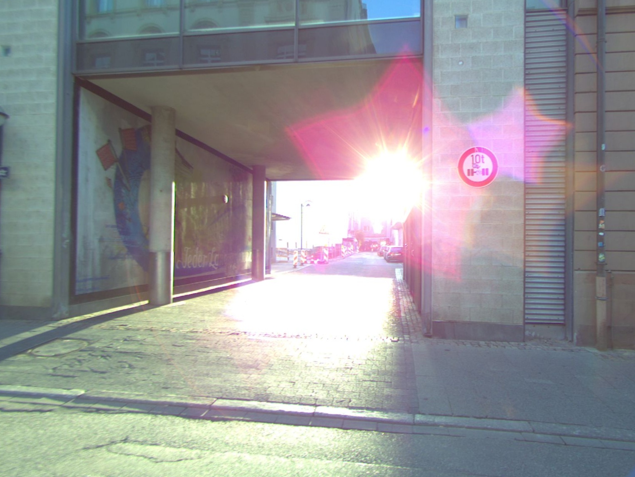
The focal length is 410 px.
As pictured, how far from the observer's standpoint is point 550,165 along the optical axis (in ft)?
19.8

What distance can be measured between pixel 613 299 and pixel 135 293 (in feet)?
29.5

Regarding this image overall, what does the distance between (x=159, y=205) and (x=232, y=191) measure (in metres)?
5.62

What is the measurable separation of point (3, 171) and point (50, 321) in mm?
2595

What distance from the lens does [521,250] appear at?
232 inches

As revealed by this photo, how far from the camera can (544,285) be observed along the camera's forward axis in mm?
5995

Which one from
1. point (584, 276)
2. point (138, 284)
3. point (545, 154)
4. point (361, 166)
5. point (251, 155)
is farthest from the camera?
point (361, 166)

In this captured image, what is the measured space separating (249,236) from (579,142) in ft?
41.6

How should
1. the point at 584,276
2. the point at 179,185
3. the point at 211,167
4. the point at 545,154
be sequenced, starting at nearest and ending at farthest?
the point at 584,276
the point at 545,154
the point at 179,185
the point at 211,167

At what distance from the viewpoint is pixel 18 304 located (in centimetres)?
745

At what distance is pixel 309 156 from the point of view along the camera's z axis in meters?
14.5

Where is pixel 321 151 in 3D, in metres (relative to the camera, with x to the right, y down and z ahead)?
(0.14, -2.73, 13.57)

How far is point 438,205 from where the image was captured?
613cm

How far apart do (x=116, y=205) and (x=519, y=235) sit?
7.65 meters

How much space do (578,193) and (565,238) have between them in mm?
665

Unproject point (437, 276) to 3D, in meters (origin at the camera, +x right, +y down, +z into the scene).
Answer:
(1.79, 0.54, 6.11)

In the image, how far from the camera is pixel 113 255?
866cm

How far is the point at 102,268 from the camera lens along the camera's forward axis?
8.33 meters

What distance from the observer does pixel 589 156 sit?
5763 mm

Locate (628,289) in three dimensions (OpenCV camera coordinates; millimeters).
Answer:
(4274, 675, 5539)

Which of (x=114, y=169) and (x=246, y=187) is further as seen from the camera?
(x=246, y=187)

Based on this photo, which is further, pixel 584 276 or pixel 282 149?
pixel 282 149
